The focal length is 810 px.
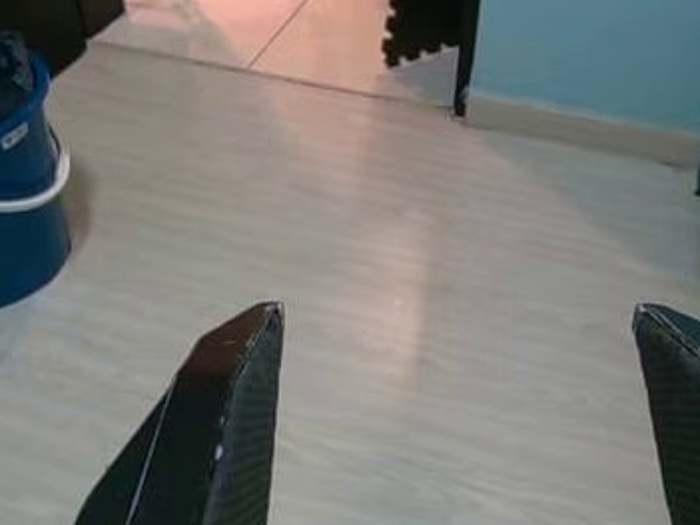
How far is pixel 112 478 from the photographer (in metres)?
0.079

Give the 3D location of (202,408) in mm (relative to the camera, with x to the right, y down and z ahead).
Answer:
(-15, 15, 85)

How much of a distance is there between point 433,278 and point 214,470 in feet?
3.640

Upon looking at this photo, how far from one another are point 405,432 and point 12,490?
451 mm

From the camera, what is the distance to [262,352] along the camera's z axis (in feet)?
0.325

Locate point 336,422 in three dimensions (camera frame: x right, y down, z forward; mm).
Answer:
(-15, 193, 1004)

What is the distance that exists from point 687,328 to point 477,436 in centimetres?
92.3

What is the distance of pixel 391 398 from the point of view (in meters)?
1.028

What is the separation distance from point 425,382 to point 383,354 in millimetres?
70

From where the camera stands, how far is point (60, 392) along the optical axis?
103.9 centimetres

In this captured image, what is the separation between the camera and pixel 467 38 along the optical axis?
137.2 cm

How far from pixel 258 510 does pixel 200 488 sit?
0.056 ft

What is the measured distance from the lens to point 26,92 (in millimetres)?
1053

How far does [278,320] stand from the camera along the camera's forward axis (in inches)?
4.37

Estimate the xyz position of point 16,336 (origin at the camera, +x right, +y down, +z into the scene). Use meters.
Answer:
(-0.439, 0.096, 1.105)

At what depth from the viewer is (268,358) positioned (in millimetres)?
103

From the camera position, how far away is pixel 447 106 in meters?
1.496
